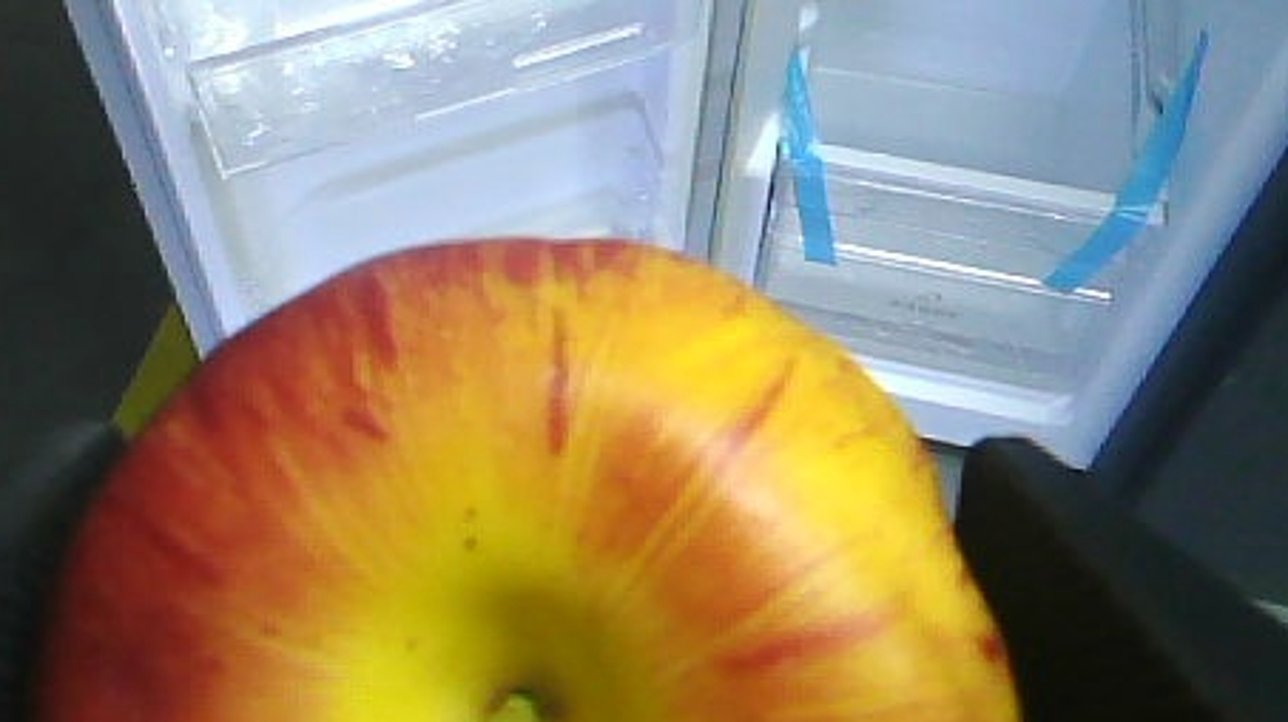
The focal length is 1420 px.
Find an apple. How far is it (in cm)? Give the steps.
Position in the image: (527, 581)
Edges: (63, 574), (965, 574)
Apparent span = 965 - 63 = 902 px
True span ≈ 6.1 cm
Distance = focal length · true span / apparent span = 1420 · 6.1 / 902 = 9.6 cm
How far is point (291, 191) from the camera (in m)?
0.822
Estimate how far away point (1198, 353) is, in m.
1.051
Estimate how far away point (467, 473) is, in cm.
9.3
